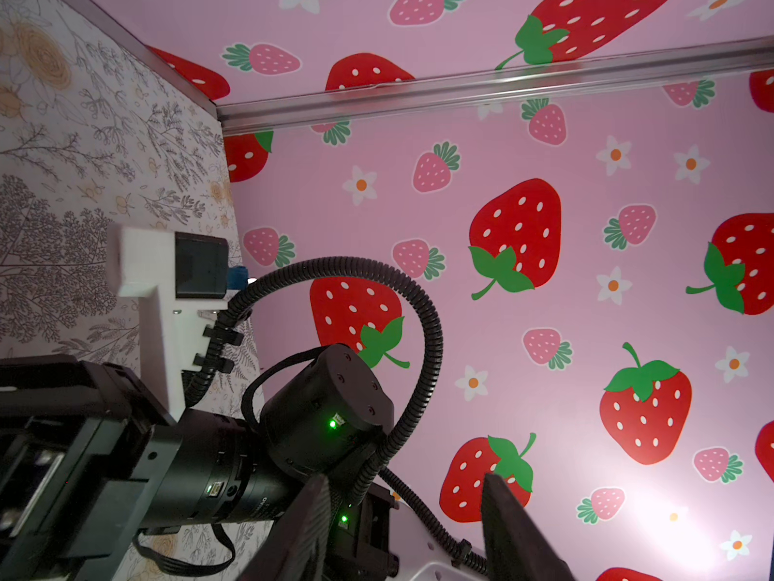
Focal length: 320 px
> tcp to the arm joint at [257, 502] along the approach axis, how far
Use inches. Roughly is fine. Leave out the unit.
3
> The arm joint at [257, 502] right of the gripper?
No.
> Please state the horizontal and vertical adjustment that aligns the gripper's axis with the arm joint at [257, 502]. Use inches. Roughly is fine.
left 4 / down 4
